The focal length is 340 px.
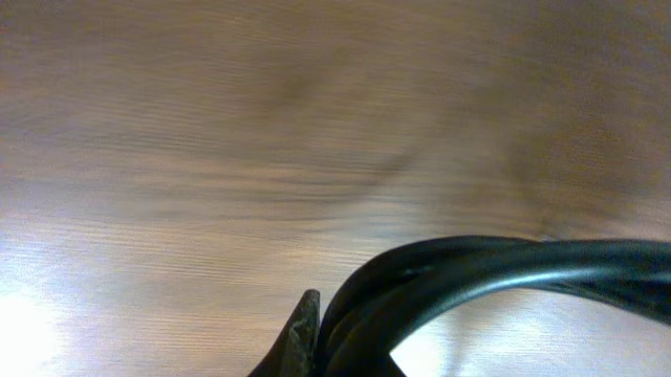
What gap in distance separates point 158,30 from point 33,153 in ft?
0.260

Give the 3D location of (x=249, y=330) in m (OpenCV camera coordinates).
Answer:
(-0.049, 0.080, 0.191)

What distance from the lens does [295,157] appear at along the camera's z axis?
17.4 centimetres

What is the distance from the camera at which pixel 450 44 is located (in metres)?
0.175

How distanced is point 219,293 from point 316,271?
0.174 ft

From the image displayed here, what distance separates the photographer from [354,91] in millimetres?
172

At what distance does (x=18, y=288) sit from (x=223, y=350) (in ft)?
0.341

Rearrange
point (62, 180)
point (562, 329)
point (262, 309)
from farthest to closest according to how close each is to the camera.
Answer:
point (562, 329), point (262, 309), point (62, 180)

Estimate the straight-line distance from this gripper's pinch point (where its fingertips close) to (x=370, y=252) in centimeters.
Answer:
10.1

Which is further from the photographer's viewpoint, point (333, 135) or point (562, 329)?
point (562, 329)

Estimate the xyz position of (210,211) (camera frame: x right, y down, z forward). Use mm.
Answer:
(-64, 11, 172)

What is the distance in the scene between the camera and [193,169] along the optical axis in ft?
0.545

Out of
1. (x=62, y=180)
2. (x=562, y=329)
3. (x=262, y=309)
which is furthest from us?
(x=562, y=329)

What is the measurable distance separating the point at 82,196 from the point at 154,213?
1.28 inches

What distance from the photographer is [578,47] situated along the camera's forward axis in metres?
0.189

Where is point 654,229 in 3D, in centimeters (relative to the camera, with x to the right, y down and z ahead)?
(21.7, 2.8, 23.0)

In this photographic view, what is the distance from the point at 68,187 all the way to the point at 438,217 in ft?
0.621

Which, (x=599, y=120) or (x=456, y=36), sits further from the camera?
(x=599, y=120)

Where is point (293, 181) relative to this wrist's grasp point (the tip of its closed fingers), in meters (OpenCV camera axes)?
(-0.021, -0.038, 0.081)

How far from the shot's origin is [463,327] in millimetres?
219

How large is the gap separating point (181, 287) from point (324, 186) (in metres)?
0.092

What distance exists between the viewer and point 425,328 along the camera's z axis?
0.214m

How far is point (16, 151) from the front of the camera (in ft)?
0.493

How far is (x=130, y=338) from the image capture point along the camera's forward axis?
0.180m

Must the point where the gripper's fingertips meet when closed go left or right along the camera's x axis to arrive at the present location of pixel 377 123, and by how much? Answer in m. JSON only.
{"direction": "right", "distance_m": 0.023}

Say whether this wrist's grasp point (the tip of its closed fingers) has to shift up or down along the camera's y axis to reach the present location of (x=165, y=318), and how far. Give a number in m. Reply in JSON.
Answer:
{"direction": "down", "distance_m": 0.036}

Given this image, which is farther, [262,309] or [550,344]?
[550,344]
